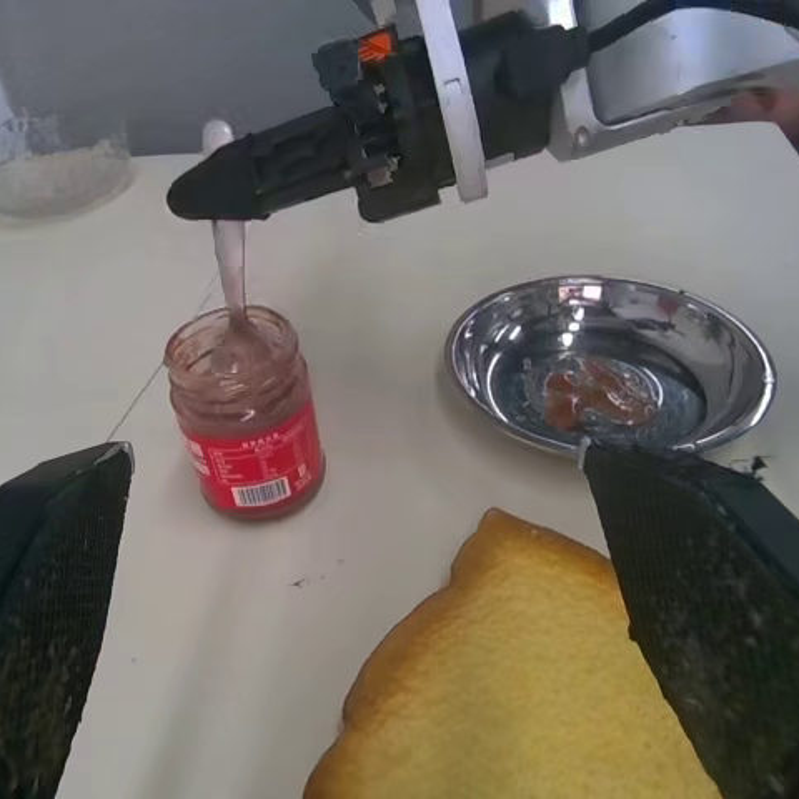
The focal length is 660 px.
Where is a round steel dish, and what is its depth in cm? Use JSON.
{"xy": [704, 340], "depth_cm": 29.7}
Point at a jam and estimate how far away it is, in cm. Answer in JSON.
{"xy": [247, 411], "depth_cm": 23.6}
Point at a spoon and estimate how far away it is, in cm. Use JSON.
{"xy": [227, 267], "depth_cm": 25.4}
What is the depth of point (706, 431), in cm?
25.9
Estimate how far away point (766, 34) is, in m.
0.176
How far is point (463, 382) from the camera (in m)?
0.292
